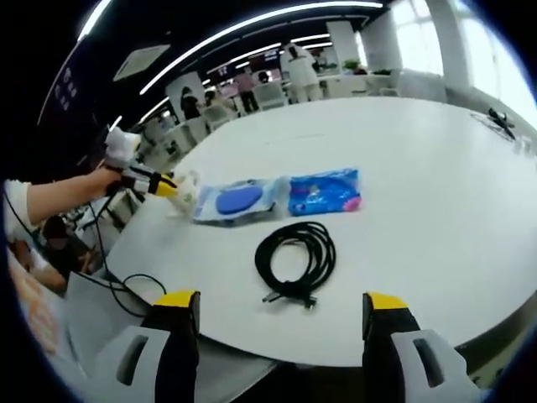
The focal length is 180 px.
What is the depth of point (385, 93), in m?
2.01
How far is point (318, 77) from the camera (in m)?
2.32
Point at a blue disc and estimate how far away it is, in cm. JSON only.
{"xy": [236, 201], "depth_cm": 35.8}
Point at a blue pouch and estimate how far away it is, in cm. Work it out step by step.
Position in the image: (327, 192)
Opposite edges: (289, 195), (358, 189)
Size in pixels = sqrt((358 - 289)**2 + (195 - 189)**2) = 69 px
Actual size ~ 12.1 cm
Depth = focal length * actual size / size in pixels = 180 * 12.1 / 69 = 31.6 cm
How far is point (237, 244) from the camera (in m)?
0.29
